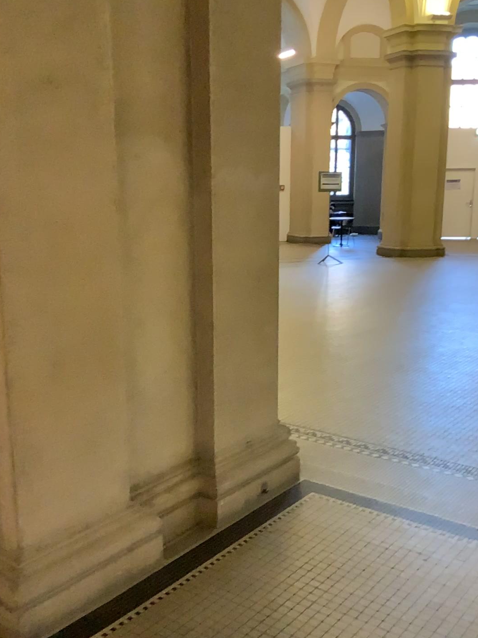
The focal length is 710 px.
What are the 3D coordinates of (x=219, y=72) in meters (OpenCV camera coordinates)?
(-0.08, -1.06, 3.11)

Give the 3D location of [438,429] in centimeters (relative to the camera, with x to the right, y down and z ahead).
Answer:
(128, 71, 456)

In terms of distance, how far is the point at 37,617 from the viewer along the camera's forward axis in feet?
8.27

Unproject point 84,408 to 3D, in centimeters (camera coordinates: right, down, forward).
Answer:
(-58, 34, 271)

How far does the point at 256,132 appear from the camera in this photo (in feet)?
11.1

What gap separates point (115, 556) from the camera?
9.21 feet

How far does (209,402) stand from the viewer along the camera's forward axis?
3.31 metres

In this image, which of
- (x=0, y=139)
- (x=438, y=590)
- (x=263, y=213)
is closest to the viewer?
(x=0, y=139)

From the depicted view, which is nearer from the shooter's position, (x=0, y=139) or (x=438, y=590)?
(x=0, y=139)

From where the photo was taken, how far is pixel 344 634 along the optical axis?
2.49 meters

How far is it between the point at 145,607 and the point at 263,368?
1380mm

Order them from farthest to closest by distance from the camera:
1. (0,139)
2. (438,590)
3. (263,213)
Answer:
(263,213)
(438,590)
(0,139)

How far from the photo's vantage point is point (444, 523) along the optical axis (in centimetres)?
331

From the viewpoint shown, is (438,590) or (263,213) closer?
(438,590)

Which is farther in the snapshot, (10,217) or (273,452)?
(273,452)

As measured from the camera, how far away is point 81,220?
261 centimetres

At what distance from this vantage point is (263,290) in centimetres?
357

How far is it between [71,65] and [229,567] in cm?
203

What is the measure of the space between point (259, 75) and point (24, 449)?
1.98 meters

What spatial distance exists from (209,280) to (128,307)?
18.7 inches

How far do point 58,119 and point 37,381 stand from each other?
0.90 meters

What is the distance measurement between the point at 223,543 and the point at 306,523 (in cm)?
43

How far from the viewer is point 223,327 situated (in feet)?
10.9
